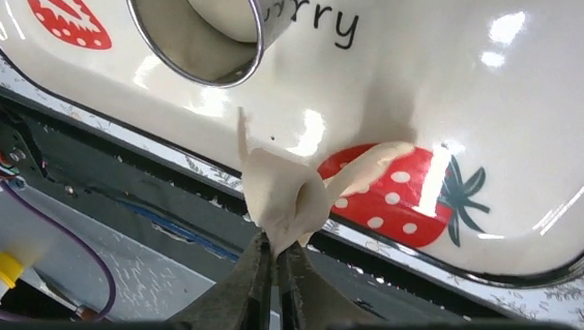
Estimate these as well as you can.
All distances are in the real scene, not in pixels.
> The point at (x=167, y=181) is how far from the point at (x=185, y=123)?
Measured in 3D, the distance from the point at (x=185, y=123) to the point at (x=167, y=181) is 79 mm.
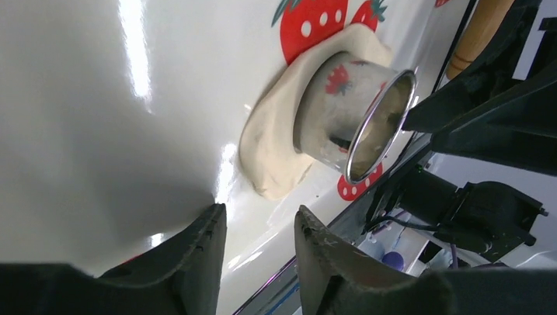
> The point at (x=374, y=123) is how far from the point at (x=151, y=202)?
Measured in 3D, the distance from the point at (x=151, y=202) to the point at (x=374, y=123) is 129 mm.
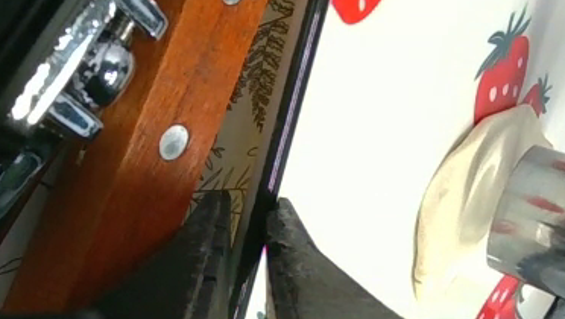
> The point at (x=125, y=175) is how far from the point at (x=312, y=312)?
Measured in 3D, the distance from the point at (x=312, y=312) to the point at (x=125, y=175) is 40 mm.
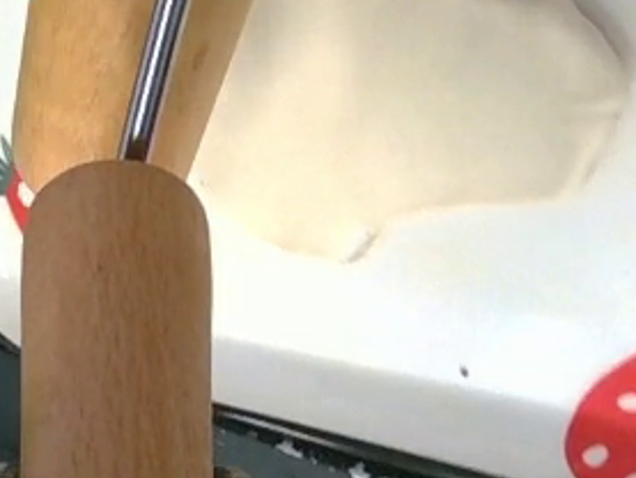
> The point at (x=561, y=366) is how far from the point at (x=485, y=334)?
Measured in 3D, the distance from the point at (x=485, y=334) to the point at (x=561, y=366) is 20 mm.
